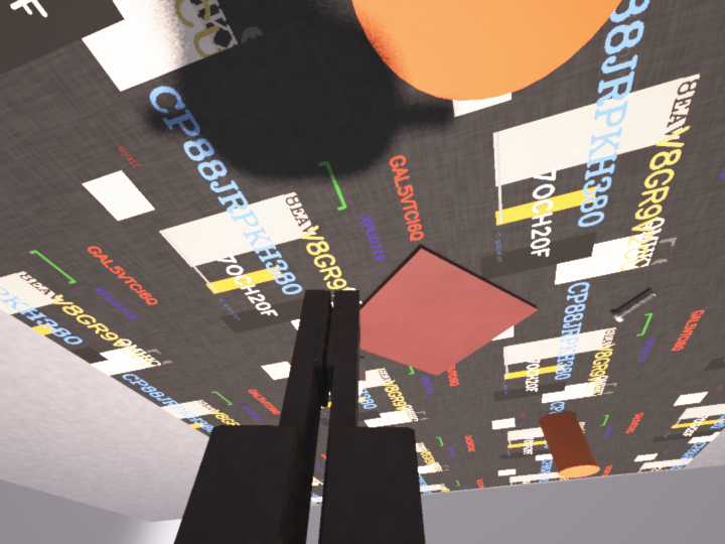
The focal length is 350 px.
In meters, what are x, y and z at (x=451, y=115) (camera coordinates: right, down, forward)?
(0.037, -0.065, 0.146)

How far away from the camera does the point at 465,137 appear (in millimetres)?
153

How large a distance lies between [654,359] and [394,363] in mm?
211

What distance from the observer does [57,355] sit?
6.343 feet

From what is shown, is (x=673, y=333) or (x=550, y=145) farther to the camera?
(x=673, y=333)

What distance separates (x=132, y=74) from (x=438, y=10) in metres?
0.12

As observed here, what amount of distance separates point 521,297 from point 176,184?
0.21 meters

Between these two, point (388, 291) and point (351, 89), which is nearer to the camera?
point (351, 89)

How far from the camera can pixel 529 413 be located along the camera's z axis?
351 millimetres

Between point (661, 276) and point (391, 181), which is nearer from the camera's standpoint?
point (391, 181)

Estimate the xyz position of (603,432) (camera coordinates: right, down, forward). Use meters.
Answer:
(0.269, 0.179, 0.389)

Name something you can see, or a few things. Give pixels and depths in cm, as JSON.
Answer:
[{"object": "tile", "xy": [436, 312], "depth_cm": 23.1}, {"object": "bolt", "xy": [632, 306], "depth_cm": 22.8}, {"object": "cylinder", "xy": [568, 445], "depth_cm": 32.8}]

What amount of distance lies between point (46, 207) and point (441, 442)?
1.339ft

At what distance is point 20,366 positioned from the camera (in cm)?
200.6

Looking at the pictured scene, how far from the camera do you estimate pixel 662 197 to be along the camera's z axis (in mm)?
176

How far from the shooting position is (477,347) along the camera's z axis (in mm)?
260

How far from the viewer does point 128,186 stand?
6.57 inches

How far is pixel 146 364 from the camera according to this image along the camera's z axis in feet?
0.91
